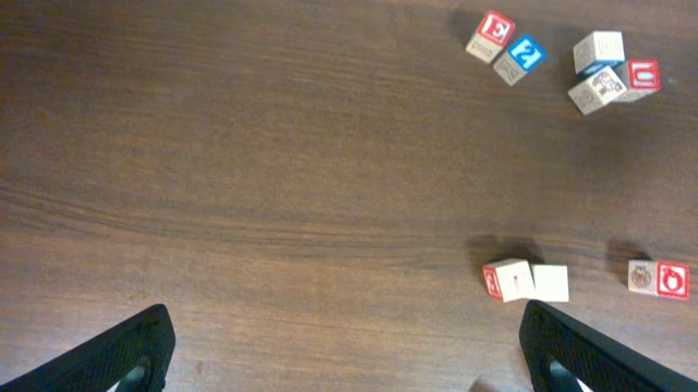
the surface at (332,291) depth estimate	0.330 m
the surface at (279,41) depth estimate	0.360 m
deeper object, the surface at (291,323) vs the surface at (586,362)	the surface at (291,323)
the surface at (480,342) distance from viewpoint	0.331 m
